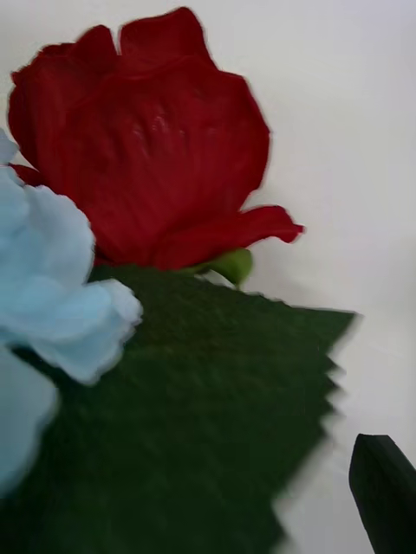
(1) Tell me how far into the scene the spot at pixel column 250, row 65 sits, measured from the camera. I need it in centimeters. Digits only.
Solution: 15
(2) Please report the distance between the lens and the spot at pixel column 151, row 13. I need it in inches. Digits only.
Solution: 6
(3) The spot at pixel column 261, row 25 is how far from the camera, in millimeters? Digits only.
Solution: 150
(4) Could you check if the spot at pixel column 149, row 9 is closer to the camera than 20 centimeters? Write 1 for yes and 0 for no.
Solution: 1
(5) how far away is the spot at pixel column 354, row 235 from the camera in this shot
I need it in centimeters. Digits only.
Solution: 14
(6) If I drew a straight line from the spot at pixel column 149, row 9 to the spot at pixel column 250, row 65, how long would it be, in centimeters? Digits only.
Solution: 5
